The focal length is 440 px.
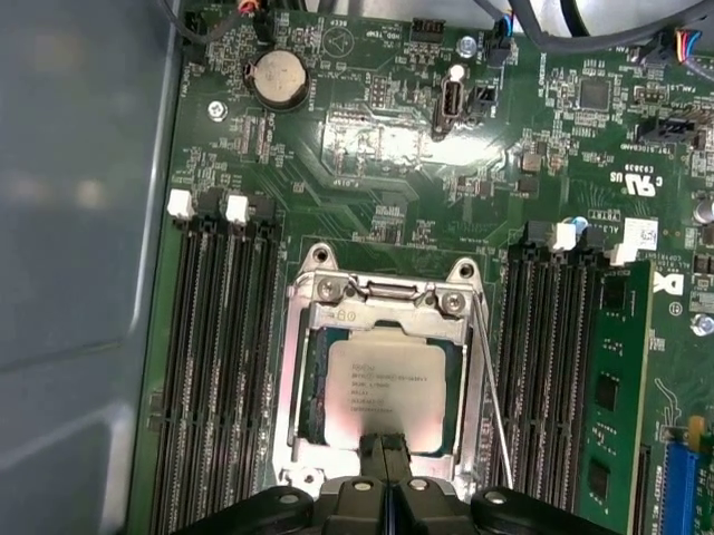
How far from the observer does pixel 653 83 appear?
0.172 meters

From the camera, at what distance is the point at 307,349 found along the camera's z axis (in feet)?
0.545

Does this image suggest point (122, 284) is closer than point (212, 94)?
Yes

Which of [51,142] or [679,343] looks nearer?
[51,142]

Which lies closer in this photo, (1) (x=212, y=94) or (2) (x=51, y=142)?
(2) (x=51, y=142)

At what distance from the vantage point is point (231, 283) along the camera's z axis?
16.7 centimetres

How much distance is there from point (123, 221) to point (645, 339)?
6.80 inches

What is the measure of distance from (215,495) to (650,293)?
0.547 feet

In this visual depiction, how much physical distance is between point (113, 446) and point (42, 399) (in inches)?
2.07

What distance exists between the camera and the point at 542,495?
16.4 centimetres

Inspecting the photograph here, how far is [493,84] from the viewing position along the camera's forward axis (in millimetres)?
173

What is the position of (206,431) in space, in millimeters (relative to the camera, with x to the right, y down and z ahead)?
(-56, 61, 167)

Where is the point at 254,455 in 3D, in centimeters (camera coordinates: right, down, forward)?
(-3.8, 6.9, 16.6)

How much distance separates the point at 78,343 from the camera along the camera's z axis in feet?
0.429

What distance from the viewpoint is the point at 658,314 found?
0.554ft

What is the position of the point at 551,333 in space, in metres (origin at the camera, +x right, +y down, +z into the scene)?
(0.074, 0.023, 0.165)

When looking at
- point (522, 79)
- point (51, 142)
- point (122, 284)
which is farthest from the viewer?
point (522, 79)

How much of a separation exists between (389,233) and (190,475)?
11.9cm

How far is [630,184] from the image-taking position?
6.71 inches

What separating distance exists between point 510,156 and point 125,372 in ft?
0.541

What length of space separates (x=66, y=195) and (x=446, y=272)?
126mm

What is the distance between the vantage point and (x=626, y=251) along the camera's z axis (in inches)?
5.87

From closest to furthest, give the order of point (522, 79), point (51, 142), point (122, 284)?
point (51, 142), point (122, 284), point (522, 79)
